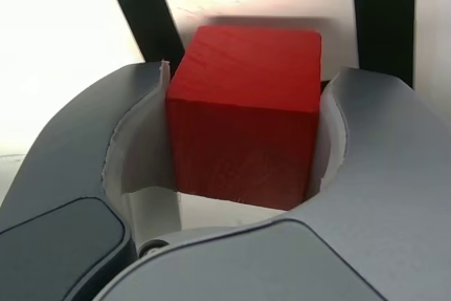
From end to end, how long is the red cube (centimetres)? A rough figure will do. Just the number.
5
Ignore everything else; how wide is the red cube (centimetres)? A rough figure will do. Just the number.
4
How far from the camera would you say the red cube is (centimetres)? A rough figure will do. Just the number.
11
